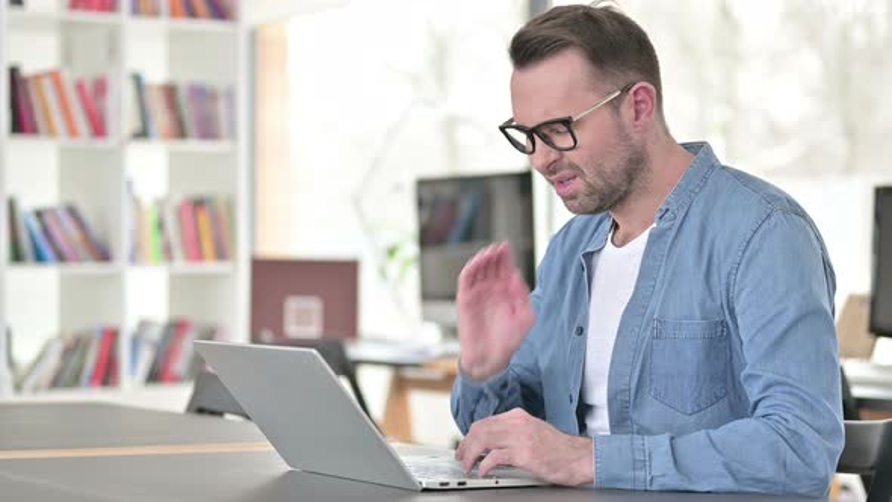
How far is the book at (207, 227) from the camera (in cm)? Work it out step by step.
Edges: (200, 200), (209, 261)
Actual size ≈ 23.4 cm
Apparent size = √((209 - 200)² + (261 - 200)²) = 62 px
Focal length ≈ 1570 px
Distance = focal length × actual size / apparent size = 1570 × 23.4 / 62 = 592.5 cm
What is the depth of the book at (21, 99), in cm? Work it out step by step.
Edges: (18, 67), (22, 133)
Actual size ≈ 23.3 cm
Apparent size = √((22 - 18)² + (133 - 67)²) = 66 px
Distance = focal length × actual size / apparent size = 1570 × 23.3 / 66 = 554.3 cm
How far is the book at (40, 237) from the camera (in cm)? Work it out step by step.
Edges: (24, 210), (48, 263)
Actual size ≈ 20.6 cm
Apparent size = √((48 - 24)² + (263 - 210)²) = 58 px
Distance = focal length × actual size / apparent size = 1570 × 20.6 / 58 = 557.6 cm
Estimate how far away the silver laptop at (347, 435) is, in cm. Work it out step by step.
Edges: (195, 343), (543, 484)
Actual size ≈ 42.3 cm
Apparent size = √((543 - 195)² + (484 - 343)²) = 375 px
Distance = focal length × actual size / apparent size = 1570 × 42.3 / 375 = 177.1 cm
